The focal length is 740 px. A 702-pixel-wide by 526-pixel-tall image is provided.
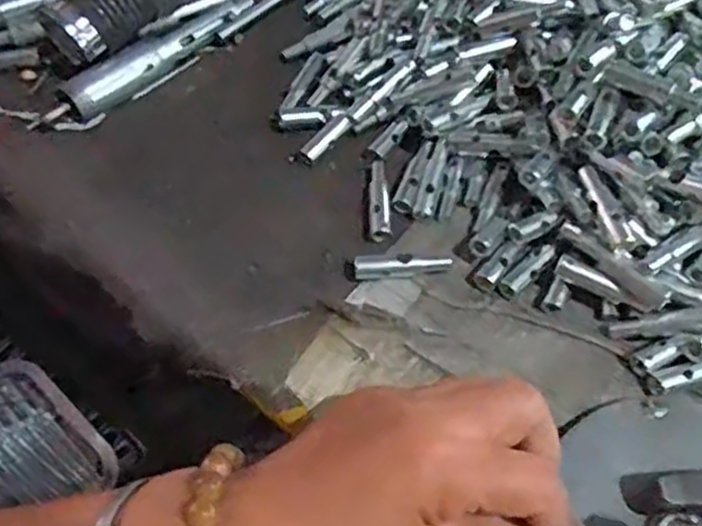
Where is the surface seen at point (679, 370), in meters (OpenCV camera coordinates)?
(0.156, 0.051, 0.343)

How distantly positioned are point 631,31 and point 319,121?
7.18 inches

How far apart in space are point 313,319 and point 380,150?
0.381 ft

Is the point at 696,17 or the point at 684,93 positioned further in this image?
the point at 696,17

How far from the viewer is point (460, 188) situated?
414mm

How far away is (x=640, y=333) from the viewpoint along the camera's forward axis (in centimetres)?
35.8

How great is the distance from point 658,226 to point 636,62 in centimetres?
9.2

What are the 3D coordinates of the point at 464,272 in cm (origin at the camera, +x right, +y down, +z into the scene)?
(6.0, 0.5, 38.8)

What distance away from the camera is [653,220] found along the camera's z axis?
0.368 meters

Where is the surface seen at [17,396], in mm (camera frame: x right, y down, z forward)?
(-303, 122, 694)

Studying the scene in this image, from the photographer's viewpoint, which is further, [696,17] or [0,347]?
[0,347]

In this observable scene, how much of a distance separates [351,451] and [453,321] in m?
0.112

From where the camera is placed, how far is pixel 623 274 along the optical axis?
35.6cm

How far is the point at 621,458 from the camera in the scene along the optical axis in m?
0.322

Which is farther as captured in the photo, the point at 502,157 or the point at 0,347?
the point at 0,347

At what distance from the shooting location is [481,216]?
0.407 m

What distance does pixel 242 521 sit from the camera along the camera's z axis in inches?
10.62

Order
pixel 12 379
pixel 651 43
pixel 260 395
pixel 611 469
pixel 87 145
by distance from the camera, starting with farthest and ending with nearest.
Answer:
1. pixel 12 379
2. pixel 87 145
3. pixel 651 43
4. pixel 260 395
5. pixel 611 469

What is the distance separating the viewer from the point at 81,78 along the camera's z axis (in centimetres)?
44.1

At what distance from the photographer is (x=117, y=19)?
1.456ft

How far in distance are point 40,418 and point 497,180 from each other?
49.4 cm

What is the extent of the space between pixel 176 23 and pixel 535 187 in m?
0.254

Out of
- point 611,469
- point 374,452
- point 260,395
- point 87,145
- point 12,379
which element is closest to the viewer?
point 374,452
